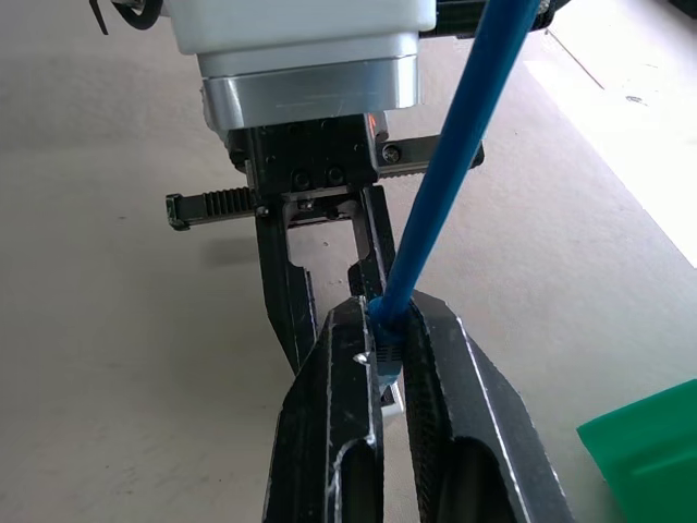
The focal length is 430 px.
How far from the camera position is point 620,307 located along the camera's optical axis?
19.6cm

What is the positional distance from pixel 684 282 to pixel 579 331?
6.8 cm

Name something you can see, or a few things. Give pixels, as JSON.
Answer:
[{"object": "blue cable", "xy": [457, 163]}]

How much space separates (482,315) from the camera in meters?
0.19

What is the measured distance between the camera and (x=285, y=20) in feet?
0.27

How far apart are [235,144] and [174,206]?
0.05 m

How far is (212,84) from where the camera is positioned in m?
0.09

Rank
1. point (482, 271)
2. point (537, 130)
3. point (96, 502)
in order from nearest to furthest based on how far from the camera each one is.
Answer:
point (96, 502) → point (482, 271) → point (537, 130)

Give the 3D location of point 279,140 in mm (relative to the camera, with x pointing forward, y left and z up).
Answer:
(123, 18, 35)

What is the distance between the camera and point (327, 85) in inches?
3.65

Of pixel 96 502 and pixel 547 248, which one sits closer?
pixel 96 502

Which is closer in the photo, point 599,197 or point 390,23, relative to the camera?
point 390,23

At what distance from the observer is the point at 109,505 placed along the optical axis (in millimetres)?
131

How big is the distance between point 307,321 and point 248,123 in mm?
66

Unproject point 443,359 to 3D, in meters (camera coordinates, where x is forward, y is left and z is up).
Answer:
(0.069, -0.016, -0.016)

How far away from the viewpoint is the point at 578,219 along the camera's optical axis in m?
0.22

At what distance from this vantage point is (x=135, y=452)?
138 millimetres
